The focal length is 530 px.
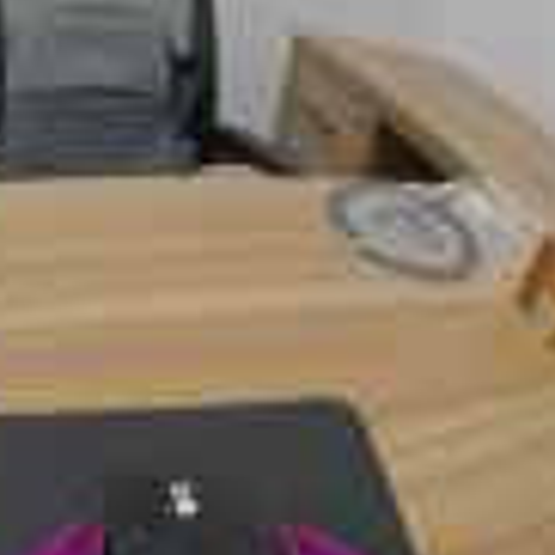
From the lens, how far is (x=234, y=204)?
18.78 inches

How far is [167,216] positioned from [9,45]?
486 millimetres

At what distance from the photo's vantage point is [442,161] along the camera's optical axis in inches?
30.48

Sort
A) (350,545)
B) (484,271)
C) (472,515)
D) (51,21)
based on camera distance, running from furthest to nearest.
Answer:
(51,21)
(484,271)
(472,515)
(350,545)

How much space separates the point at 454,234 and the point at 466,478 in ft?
0.970

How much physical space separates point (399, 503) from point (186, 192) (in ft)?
1.066

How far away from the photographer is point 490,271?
0.496m

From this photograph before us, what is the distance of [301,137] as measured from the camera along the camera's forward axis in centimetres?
121.9

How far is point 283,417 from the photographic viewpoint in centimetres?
29.8

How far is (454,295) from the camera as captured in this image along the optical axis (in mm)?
445

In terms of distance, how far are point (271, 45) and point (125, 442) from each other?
1.499 m

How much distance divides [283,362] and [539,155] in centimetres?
79.1

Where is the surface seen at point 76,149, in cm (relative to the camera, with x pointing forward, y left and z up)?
(74.5, 29.4, 19.8)

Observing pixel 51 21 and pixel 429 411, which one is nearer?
pixel 429 411

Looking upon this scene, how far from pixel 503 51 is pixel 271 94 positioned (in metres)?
0.742

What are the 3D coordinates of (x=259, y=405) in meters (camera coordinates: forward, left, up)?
(0.301, 0.010, -0.073)

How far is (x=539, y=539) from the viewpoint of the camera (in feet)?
0.882

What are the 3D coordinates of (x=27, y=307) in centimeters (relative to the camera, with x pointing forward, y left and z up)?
(32.1, 16.2, -1.8)

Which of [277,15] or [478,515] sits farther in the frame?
[277,15]

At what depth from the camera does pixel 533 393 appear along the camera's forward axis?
371 millimetres

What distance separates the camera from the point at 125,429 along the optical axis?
10.44 inches

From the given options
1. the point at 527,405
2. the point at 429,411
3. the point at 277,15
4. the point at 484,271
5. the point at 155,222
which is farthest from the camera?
the point at 277,15

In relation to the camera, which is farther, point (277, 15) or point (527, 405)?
point (277, 15)
